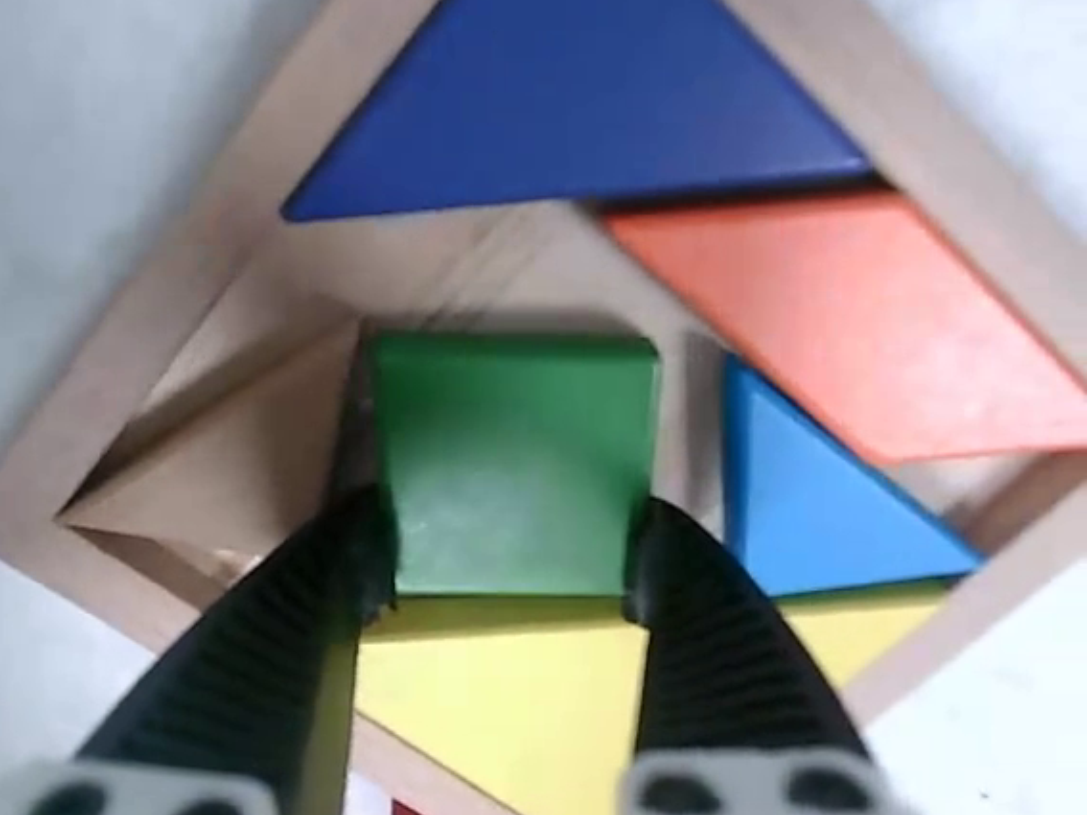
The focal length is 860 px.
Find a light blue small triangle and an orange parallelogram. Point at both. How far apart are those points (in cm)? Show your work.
Light blue small triangle: pixel (809, 505), depth ≈ 14.0 cm
Orange parallelogram: pixel (838, 313), depth ≈ 12.2 cm
Difference across the image ≈ 2.9 cm
Depth difference = 14.0 - 12.2 = 1.8 cm
Straight-line distance = √(difference across the image² + depth difference²) = √(2.9² + 1.8²) = 3.4 cm
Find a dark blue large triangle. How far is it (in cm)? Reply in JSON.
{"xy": [579, 81], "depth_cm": 10.6}
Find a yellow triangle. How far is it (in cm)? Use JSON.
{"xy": [493, 677], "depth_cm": 15.3}
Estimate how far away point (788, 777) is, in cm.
7.7
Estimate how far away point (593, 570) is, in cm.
14.0
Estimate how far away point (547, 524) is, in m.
0.137
